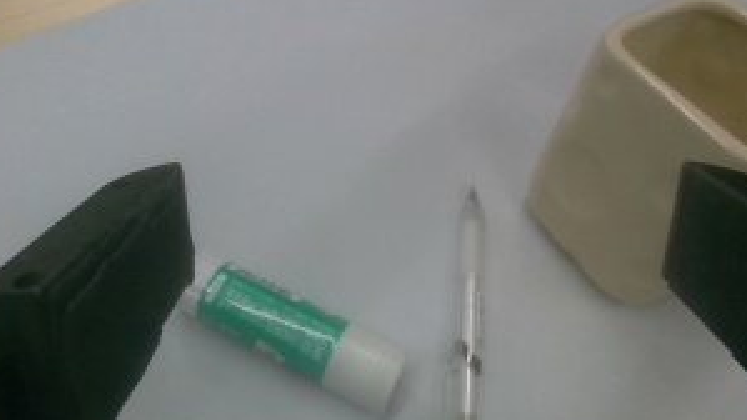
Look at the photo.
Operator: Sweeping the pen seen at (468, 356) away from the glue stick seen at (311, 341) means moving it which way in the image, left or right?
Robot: right
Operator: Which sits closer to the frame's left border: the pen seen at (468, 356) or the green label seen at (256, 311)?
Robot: the green label
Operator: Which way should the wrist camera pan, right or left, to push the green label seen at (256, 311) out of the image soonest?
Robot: right
